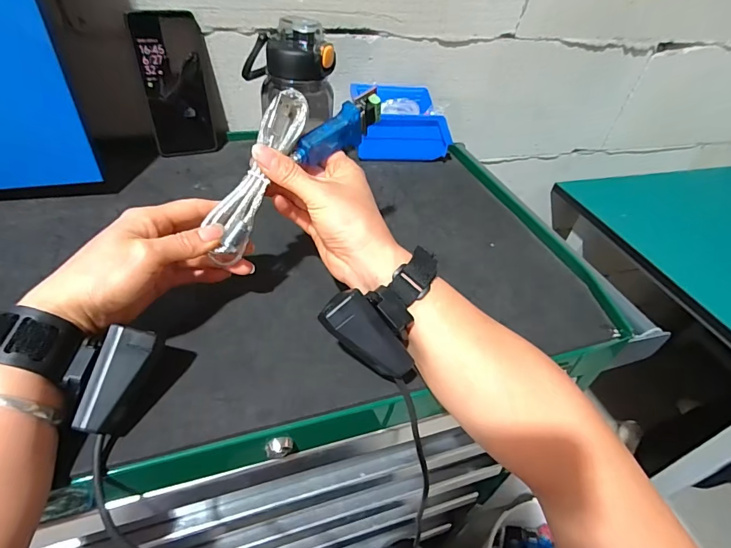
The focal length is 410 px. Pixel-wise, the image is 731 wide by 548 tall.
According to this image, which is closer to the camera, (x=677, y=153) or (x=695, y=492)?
(x=677, y=153)

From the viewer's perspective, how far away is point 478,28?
25.22 inches

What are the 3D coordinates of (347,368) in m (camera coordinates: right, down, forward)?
(-0.015, 0.078, 0.330)

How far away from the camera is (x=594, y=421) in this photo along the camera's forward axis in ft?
0.896

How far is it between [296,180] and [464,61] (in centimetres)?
48.2

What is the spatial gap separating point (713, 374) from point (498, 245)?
1.149 metres

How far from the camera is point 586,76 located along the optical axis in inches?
30.32

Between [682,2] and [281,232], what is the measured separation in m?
0.808

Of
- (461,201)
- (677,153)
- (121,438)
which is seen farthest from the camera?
(677,153)

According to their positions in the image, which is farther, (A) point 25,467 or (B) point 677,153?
(B) point 677,153

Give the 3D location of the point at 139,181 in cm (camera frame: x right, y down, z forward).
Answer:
(-27.7, -11.1, 50.4)

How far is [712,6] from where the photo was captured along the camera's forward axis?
0.765 meters

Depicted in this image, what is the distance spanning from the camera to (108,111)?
1.733 feet

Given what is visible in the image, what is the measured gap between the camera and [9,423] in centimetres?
21.7

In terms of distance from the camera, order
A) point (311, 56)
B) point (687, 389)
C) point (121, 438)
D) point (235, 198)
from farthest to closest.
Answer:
point (687, 389), point (311, 56), point (235, 198), point (121, 438)

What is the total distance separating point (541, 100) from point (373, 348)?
684 millimetres

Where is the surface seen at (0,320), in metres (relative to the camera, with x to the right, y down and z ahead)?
(-0.209, 0.027, 0.228)

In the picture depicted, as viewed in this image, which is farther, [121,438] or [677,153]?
[677,153]

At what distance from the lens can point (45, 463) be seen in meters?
0.232

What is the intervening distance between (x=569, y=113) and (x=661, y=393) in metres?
1.029

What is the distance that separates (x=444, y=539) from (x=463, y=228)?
59.3cm

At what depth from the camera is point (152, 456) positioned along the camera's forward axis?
26.0cm

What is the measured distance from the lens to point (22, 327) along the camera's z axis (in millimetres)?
231
